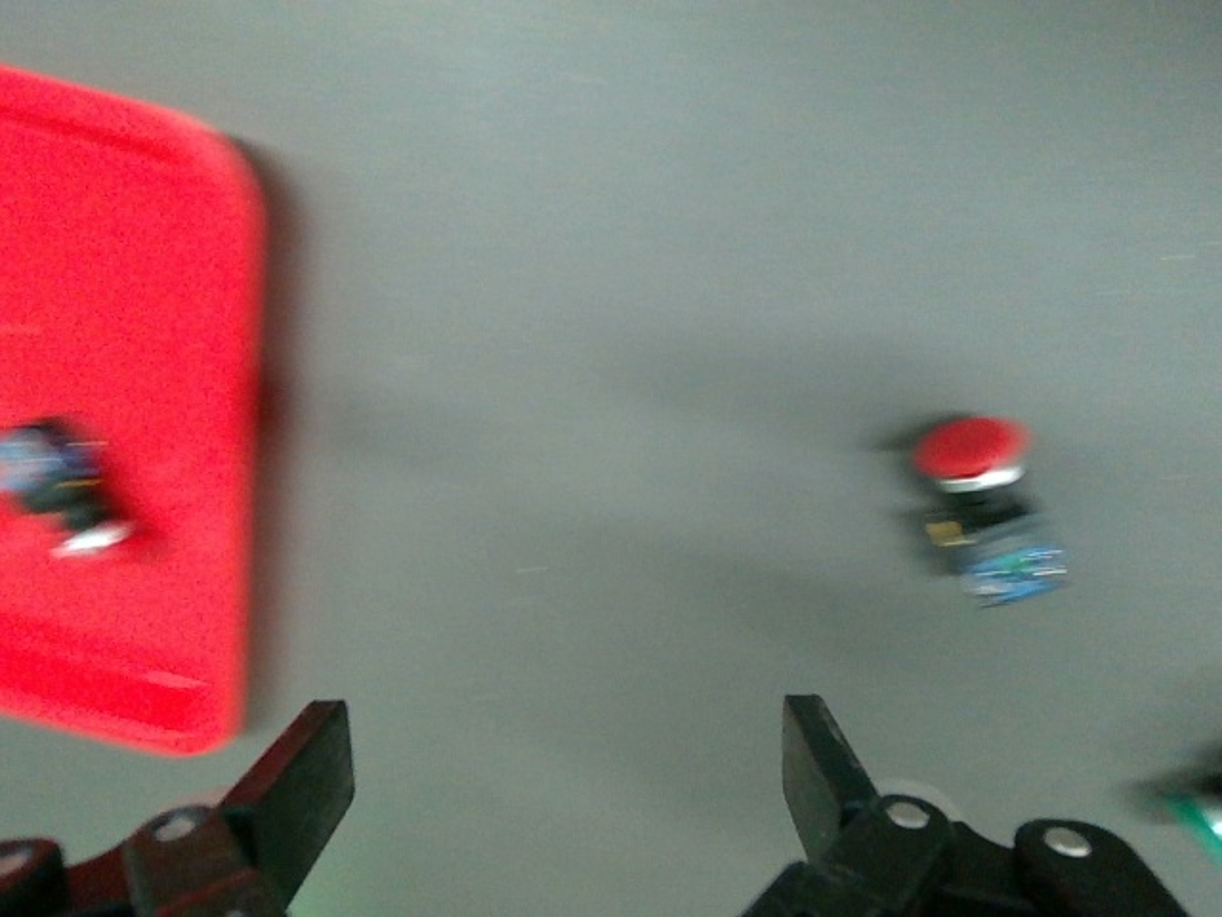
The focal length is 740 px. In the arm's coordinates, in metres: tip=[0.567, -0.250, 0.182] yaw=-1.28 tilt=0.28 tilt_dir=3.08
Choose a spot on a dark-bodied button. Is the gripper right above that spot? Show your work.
Dark-bodied button: pixel (58, 491)
Going straight down, the gripper lands at: (634, 459)
Offset right in the picture ≈ -0.273 m
Offset up in the picture ≈ -0.011 m
Picture right, in the arm's axes = (cos(yaw), sin(yaw)) = (cos(-1.28), sin(-1.28)) = (0.287, -0.958)
Picture up, in the arm's axes = (-sin(yaw), cos(yaw)) = (0.958, 0.287)
Move = offset right × picture right + offset up × picture up = -0.273 × (0.287, -0.958) + (-0.011) × (0.958, 0.287) = (-0.089, 0.258) m
Goal = tip + move = (0.567, -0.250) + (-0.089, 0.258) = (0.478, 0.008) m
Distance to move = √((-0.089)² + 0.258²) = 0.273 m
Lined up (within 0.02 m)? 0.273 ≥ 0.02, so no
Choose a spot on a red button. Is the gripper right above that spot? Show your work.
Red button: pixel (978, 488)
Going straight down, the gripper lands at: (634, 459)
Offset right in the picture ≈ 0.143 m
Offset up in the picture ≈ 0.000 m
Picture right, in the arm's axes = (cos(yaw), sin(yaw)) = (cos(-1.28), sin(-1.28)) = (0.287, -0.958)
Picture up, in the arm's axes = (-sin(yaw), cos(yaw)) = (0.958, 0.287)
Move = offset right × picture right + offset up × picture up = 0.143 × (0.287, -0.958) + 0.000 × (0.958, 0.287) = (0.041, -0.137) m
Goal = tip + move = (0.567, -0.250) + (0.041, -0.137) = (0.608, -0.387) m
Distance to move = √(0.041² + (-0.137)²) = 0.143 m
Lined up (within 0.02 m)? 0.143 ≥ 0.02, so no
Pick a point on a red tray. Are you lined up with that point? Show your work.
Red tray: pixel (134, 287)
Going straight down, the gripper lands at: (634, 459)
Offset right in the picture ≈ -0.227 m
Offset up in the picture ≈ 0.082 m
Picture right, in the arm's axes = (cos(yaw), sin(yaw)) = (cos(-1.28), sin(-1.28)) = (0.287, -0.958)
Picture up, in the arm's axes = (-sin(yaw), cos(yaw)) = (0.958, 0.287)
Move = offset right × picture right + offset up × picture up = -0.227 × (0.287, -0.958) + 0.082 × (0.958, 0.287) = (0.013, 0.241) m
Goal = tip + move = (0.567, -0.250) + (0.013, 0.241) = (0.580, -0.009) m
Distance to move = √(0.013² + 0.241²) = 0.241 m
Lined up (within 0.02 m)? 0.241 ≥ 0.02, so no
